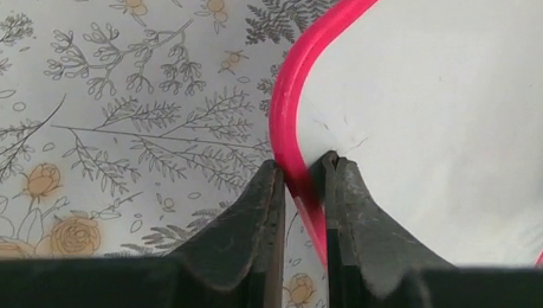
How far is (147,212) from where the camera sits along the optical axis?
327 mm

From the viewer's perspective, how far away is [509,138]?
244 mm

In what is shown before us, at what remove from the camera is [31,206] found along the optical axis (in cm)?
31.0

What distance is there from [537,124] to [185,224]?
21.9 centimetres

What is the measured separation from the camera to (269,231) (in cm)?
9.6

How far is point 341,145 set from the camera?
150 mm

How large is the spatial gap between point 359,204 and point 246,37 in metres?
0.287

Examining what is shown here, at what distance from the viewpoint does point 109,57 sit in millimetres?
343

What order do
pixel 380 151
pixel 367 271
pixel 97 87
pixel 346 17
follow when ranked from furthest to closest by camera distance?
pixel 97 87 > pixel 380 151 > pixel 346 17 > pixel 367 271

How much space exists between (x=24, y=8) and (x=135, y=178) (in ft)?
0.430

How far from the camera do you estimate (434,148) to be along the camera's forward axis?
192 mm

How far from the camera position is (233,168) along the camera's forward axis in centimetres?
34.9

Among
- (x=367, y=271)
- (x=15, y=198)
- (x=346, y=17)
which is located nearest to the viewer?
(x=367, y=271)

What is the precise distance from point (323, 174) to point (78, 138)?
22.7cm

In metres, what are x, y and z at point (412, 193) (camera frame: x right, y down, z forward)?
(0.053, 0.015, 0.189)

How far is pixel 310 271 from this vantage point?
1.143 feet

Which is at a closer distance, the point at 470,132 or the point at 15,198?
the point at 470,132

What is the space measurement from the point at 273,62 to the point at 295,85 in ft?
0.831

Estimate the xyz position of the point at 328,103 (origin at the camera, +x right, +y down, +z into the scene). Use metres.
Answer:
(0.016, -0.014, 0.141)

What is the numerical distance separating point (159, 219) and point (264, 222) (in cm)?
24.1

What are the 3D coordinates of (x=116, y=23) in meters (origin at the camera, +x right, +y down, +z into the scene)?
(-0.105, -0.089, 0.349)

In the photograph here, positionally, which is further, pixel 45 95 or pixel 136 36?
pixel 136 36
